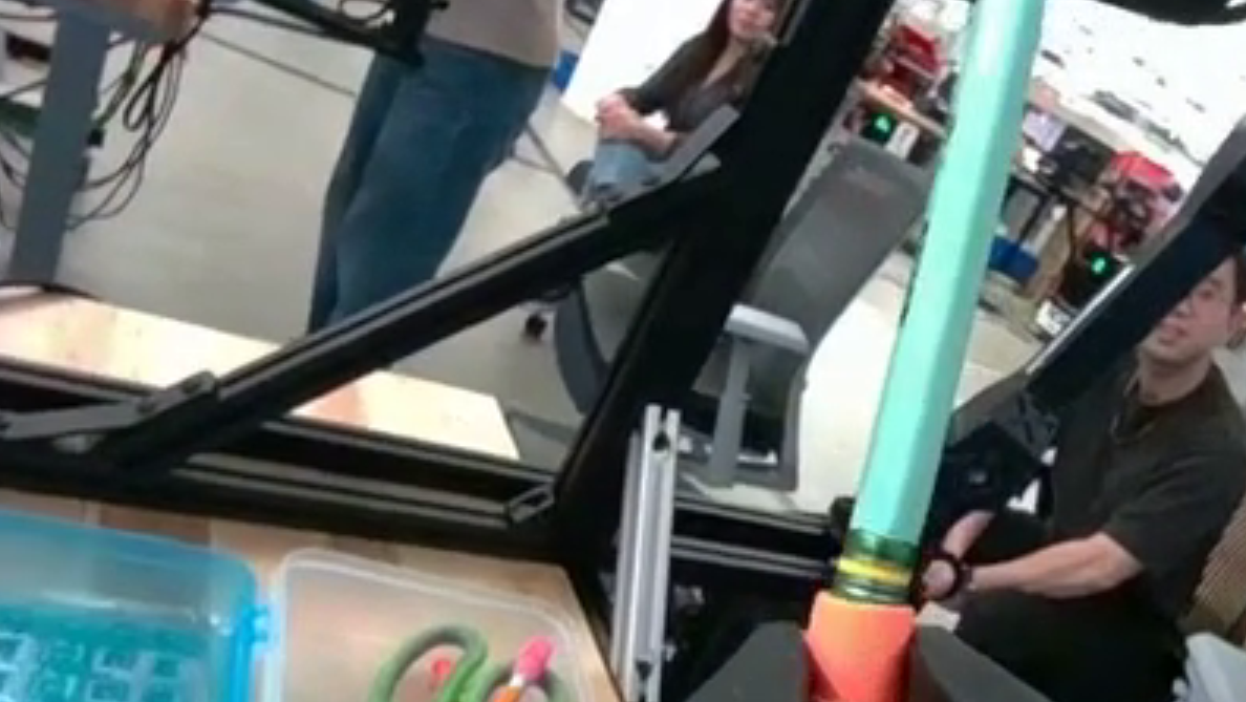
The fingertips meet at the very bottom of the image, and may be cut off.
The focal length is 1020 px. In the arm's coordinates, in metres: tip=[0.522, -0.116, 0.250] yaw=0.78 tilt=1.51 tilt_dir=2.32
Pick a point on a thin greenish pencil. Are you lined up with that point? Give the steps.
Thin greenish pencil: pixel (945, 300)
Going straight down, the gripper lands at: (872, 679)
Offset right in the image: about -0.010 m (as if seen from straight overhead; perspective puts the point's pixel right of the landing spot)
Offset up in the image: about 0.013 m
Image right, in the arm's axes = (cos(yaw), sin(yaw)) = (cos(0.78), sin(0.78)) = (0.711, 0.703)
Image up, in the arm's axes = (-sin(yaw), cos(yaw)) = (-0.703, 0.711)
Move = offset right * image right + offset up * image up = -0.010 * (0.711, 0.703) + 0.013 * (-0.703, 0.711) = (-0.016, 0.002) m
Target = tip + move = (0.522, -0.116) + (-0.016, 0.002) = (0.506, -0.114) m
Distance to move = sqrt((-0.016)^2 + 0.002^2) = 0.016 m
Lined up (within 0.02 m)? 0.016 < 0.02, so yes
